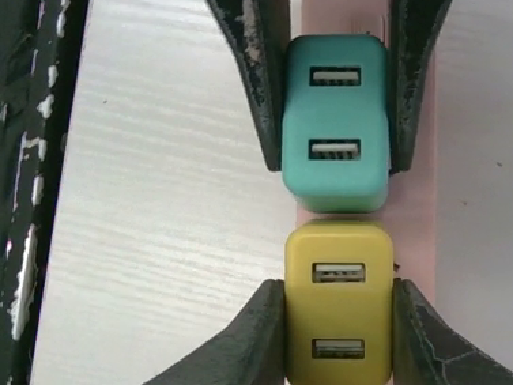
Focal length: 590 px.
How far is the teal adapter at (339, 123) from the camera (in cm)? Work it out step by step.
Real size ≈ 2.5 cm
Edge pixels: (282, 123), (387, 123)
Size in pixels = 387 - 282 = 105 px
Depth = focal length × real size / size in pixels = 590 × 2.5 / 105 = 14.0 cm
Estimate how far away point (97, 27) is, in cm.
23.4
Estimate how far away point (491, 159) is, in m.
0.23
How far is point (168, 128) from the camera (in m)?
0.23
